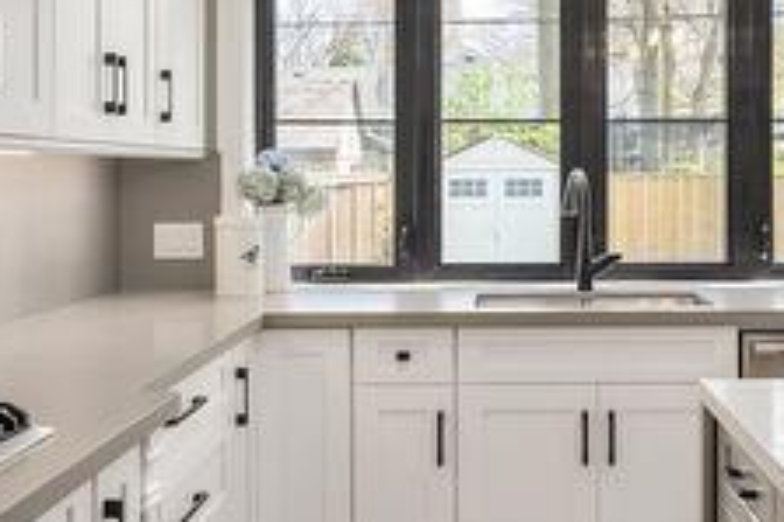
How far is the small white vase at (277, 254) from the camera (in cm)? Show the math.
Edge pixels: (275, 205), (275, 293)
Physical size: about 28.7 cm
Apparent size = 293 - 205 = 88 px
Focal length: about 1190 px
Distance = focal length * physical size / apparent size = 1190 * 28.7 / 88 = 388.1 cm
